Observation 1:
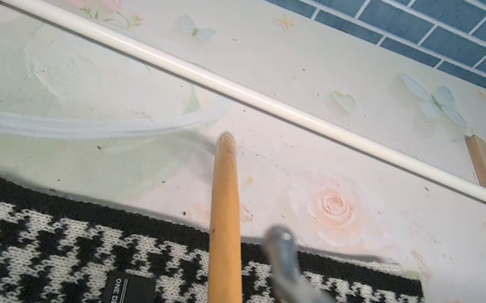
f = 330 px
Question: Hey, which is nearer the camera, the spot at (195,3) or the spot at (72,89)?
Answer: the spot at (72,89)

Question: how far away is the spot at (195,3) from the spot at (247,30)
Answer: 6.9 cm

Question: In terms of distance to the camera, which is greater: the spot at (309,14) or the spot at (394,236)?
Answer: the spot at (309,14)

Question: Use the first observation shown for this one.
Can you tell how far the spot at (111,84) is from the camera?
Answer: 28.9 cm

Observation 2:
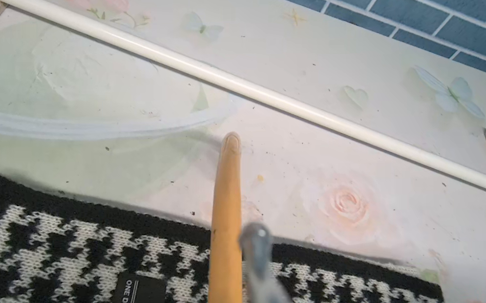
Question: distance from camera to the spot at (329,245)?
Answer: 27.1 cm

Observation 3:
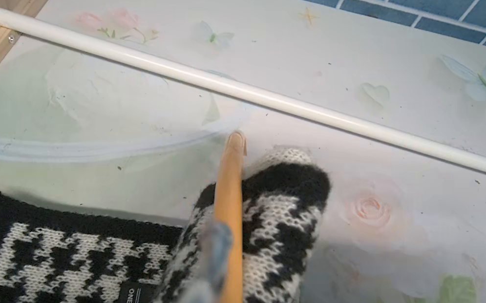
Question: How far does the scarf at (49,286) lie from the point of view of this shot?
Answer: 17.5 cm

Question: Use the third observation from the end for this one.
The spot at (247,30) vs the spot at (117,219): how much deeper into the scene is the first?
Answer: 22.6 cm

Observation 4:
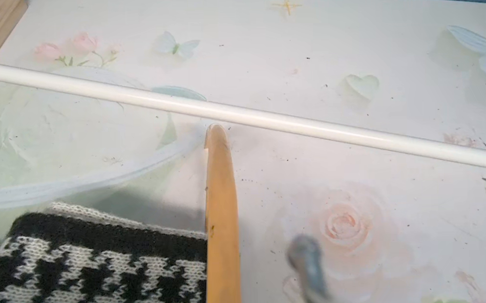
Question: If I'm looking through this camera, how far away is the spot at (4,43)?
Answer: 32.6 cm

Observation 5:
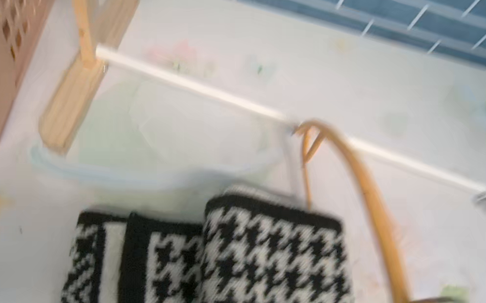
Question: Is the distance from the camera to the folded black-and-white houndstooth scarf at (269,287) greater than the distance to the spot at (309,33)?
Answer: nope

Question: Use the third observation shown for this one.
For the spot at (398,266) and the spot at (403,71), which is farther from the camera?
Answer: the spot at (403,71)

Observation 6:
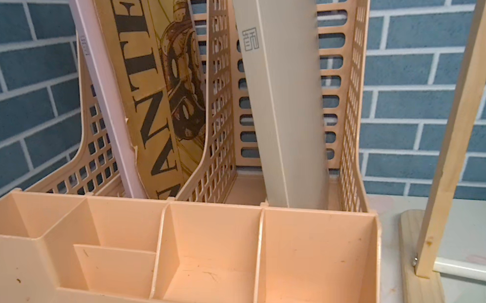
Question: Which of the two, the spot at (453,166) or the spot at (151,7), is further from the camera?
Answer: the spot at (151,7)

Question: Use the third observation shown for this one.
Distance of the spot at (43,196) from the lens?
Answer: 21.7 cm

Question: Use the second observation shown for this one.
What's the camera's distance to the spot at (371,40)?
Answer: 50.9 cm

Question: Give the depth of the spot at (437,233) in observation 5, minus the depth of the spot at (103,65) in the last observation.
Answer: 13.6 cm

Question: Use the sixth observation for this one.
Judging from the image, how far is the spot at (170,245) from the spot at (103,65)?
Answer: 14.3 cm

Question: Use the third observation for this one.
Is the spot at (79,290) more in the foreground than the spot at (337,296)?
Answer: yep

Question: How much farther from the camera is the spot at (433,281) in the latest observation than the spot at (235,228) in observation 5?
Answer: 5.5 cm

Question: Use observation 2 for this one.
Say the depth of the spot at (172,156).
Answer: 26.4 cm

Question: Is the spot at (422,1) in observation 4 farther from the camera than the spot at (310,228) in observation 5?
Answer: yep

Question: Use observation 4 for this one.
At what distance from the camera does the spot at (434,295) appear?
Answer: 23.6 cm

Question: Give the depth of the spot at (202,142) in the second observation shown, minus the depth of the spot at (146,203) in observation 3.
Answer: 4.9 cm

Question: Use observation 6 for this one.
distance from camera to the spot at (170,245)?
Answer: 26.8 cm

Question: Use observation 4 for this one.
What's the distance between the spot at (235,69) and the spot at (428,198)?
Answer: 20.8 cm

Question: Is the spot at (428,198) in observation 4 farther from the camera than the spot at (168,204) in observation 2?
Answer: yep

